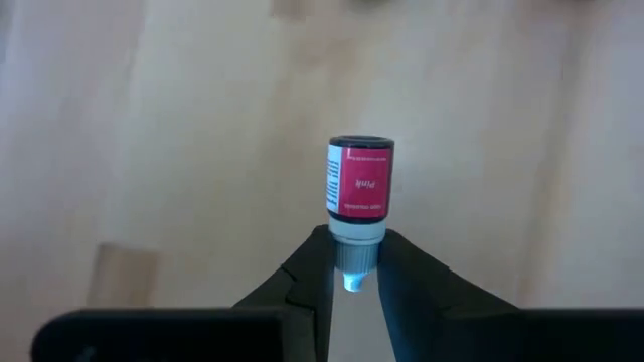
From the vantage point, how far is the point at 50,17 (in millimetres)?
112

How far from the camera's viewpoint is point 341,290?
0.12m

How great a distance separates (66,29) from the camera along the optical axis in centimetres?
11.3

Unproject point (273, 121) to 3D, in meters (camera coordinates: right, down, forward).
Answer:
(-0.019, -0.023, 0.119)

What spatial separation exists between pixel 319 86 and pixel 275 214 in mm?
50

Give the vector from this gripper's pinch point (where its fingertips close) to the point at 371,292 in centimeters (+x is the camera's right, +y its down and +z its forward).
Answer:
(0.8, 2.2, 1.5)

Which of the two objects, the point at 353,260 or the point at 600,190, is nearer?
the point at 353,260

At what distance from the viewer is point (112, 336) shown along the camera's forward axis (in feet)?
0.12

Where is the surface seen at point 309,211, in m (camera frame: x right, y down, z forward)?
(-0.006, 0.010, 0.122)

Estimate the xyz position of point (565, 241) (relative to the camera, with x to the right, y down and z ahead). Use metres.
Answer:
(0.096, 0.023, 0.129)

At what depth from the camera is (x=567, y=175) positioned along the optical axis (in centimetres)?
12.7

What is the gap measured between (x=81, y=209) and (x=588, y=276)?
0.20 m

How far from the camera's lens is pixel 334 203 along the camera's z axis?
9.4 centimetres

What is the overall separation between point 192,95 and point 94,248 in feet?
0.22

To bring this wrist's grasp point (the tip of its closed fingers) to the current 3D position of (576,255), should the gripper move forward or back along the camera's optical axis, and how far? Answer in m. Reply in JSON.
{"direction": "forward", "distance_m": 0.020}

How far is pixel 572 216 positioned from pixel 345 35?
4.47 inches

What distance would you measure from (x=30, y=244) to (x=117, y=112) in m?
0.06

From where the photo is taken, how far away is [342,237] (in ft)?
0.31

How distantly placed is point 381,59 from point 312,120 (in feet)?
0.11

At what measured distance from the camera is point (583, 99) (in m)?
0.13

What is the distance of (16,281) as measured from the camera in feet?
0.38

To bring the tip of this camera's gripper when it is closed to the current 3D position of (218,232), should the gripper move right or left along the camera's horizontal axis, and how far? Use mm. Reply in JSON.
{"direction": "left", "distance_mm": 49}

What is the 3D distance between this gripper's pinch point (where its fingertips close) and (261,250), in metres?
0.04

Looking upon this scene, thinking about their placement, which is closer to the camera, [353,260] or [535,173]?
[353,260]

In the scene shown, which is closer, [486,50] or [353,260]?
[353,260]
